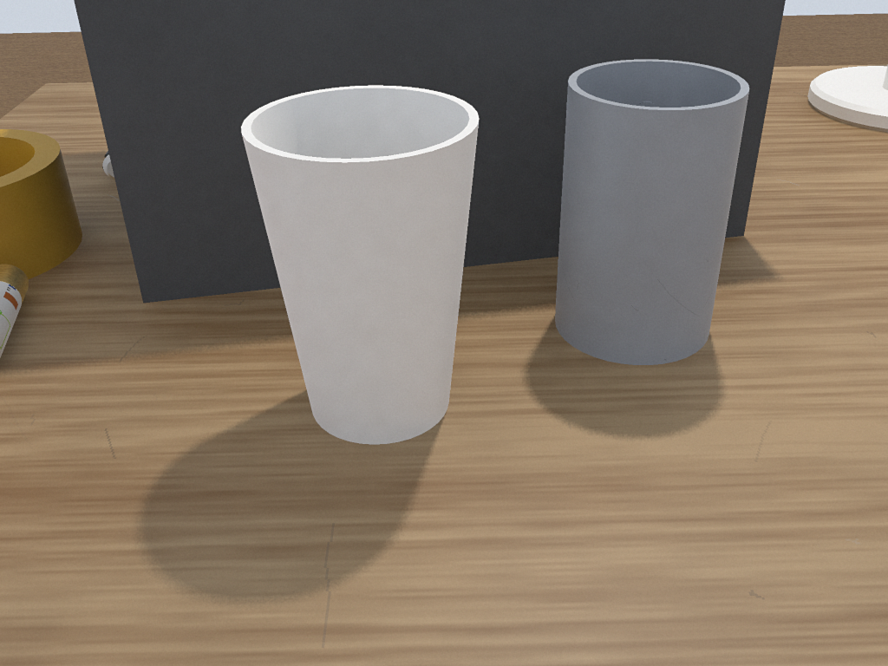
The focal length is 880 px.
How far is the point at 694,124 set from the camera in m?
0.304

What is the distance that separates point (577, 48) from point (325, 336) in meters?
0.186

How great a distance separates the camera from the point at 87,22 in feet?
1.121

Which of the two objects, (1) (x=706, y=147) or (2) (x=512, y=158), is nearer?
(1) (x=706, y=147)

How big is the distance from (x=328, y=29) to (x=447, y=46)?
0.166 ft

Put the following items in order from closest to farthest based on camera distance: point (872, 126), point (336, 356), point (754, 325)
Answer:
1. point (336, 356)
2. point (754, 325)
3. point (872, 126)

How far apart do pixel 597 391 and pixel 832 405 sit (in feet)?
0.286

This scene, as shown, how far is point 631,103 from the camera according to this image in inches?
14.30

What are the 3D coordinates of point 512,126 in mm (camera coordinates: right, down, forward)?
(31, -94, 399)

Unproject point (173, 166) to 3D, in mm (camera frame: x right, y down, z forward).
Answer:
(-116, -71, 377)

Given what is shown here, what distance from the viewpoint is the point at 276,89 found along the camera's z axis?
0.369 metres

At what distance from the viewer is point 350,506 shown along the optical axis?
29.0 cm

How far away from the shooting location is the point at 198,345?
0.375 m

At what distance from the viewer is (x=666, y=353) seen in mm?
354

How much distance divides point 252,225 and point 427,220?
0.507 ft

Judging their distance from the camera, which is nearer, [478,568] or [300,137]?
[478,568]

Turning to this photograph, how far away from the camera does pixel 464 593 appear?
257mm
